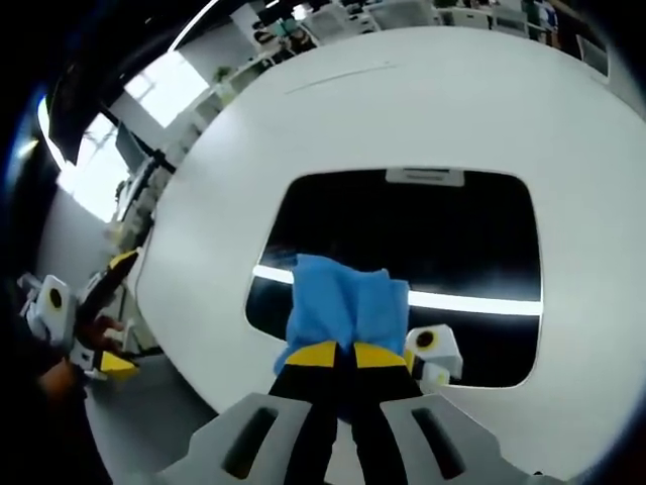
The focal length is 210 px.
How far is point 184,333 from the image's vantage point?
20.8 cm

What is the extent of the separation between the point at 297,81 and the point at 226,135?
0.771ft

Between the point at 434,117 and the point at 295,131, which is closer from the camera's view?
the point at 434,117

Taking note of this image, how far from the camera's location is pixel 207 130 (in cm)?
61.4

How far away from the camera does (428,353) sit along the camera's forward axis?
0.349ft

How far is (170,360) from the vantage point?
203mm

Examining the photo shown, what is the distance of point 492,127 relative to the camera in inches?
6.03

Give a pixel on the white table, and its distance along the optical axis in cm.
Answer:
(404, 110), 21.2 cm

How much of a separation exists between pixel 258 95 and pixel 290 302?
0.668m

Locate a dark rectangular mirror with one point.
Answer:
(444, 236)

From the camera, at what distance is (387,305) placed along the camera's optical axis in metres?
0.105

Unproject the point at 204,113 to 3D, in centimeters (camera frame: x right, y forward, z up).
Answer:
(-270.9, 316.2, 278.6)

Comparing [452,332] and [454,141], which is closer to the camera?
[452,332]

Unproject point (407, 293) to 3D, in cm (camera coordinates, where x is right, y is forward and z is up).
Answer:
(4.2, 11.7, -2.7)

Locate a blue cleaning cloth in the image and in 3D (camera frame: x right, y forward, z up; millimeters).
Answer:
(343, 304), at (5, 116, -32)

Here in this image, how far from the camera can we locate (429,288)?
123 mm

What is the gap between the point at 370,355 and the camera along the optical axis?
91 millimetres

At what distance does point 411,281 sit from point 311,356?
0.077m

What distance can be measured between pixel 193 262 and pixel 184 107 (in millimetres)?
5257
